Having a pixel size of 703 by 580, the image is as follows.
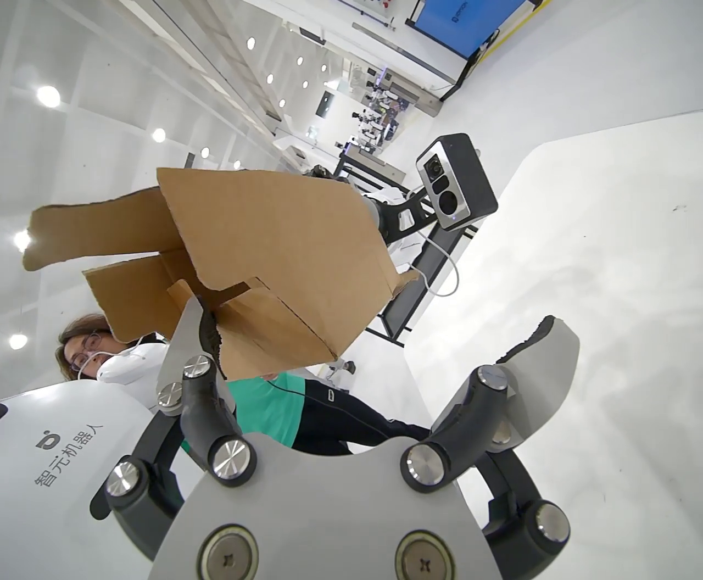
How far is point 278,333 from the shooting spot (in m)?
0.131

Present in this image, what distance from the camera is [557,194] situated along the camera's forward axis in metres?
0.440

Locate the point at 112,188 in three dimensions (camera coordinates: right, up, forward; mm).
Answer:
(-2928, 1386, 3472)

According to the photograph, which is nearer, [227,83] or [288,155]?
[227,83]

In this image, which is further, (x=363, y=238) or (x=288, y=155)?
(x=288, y=155)

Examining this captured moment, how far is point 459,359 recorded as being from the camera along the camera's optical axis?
1.700 feet

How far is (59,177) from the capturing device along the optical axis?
9.243ft

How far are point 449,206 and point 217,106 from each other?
19.239 feet

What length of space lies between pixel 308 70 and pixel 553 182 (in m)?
6.319

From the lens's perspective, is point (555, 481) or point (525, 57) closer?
point (555, 481)

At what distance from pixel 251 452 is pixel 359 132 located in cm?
610.0

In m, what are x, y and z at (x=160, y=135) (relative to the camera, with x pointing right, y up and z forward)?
(-2.535, 2.304, 3.810)

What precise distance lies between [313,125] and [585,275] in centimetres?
626.7

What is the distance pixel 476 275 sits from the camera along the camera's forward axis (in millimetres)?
577

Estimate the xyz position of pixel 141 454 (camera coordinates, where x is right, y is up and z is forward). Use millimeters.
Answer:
(-55, -47, 76)

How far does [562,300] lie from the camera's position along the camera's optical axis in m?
0.364

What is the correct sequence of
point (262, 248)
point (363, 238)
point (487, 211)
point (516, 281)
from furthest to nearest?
point (516, 281)
point (487, 211)
point (363, 238)
point (262, 248)

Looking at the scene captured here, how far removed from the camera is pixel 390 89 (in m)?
3.753

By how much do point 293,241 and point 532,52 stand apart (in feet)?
10.317

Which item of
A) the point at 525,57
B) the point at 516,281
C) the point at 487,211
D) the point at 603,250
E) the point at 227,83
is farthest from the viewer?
the point at 227,83

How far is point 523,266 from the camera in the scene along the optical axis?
46.1 centimetres

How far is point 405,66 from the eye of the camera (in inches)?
132.84

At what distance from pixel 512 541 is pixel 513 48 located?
12.209ft
